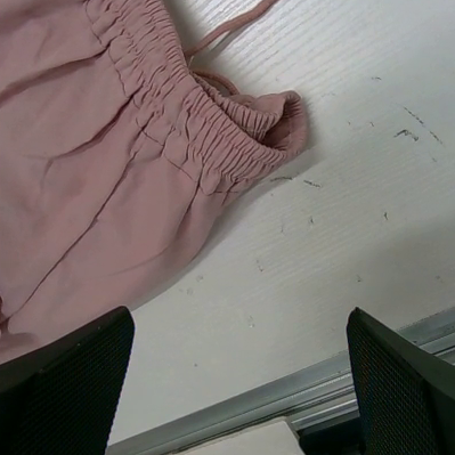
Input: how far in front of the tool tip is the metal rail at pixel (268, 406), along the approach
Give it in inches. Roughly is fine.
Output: 3in
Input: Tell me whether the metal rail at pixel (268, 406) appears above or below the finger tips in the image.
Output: Below
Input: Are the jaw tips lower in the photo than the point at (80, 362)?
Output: No
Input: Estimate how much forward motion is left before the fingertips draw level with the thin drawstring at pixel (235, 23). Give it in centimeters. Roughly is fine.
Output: 21cm
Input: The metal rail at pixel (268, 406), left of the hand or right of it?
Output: Right
